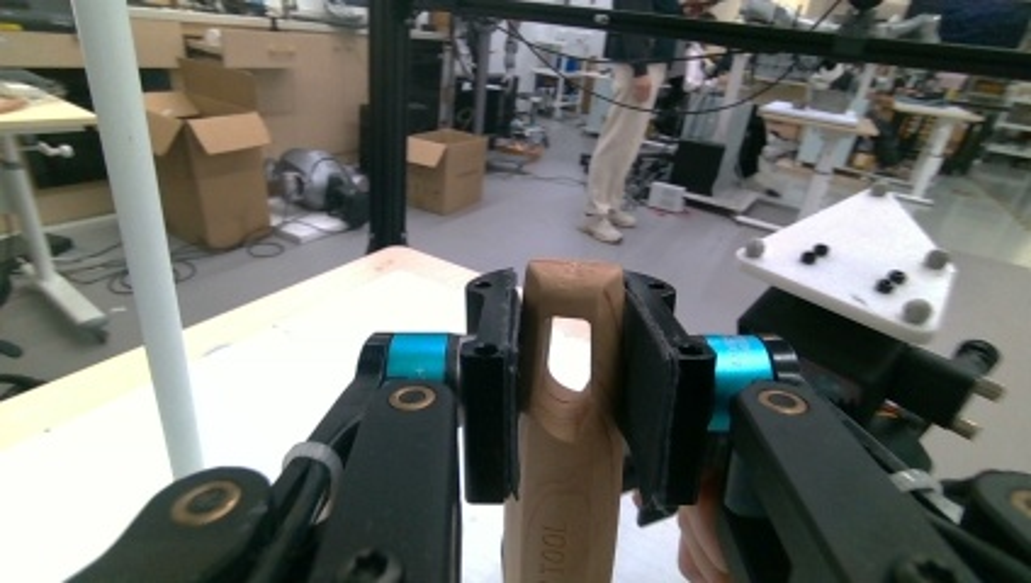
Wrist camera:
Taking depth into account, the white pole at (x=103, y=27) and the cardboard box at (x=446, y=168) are 2481 mm apart.
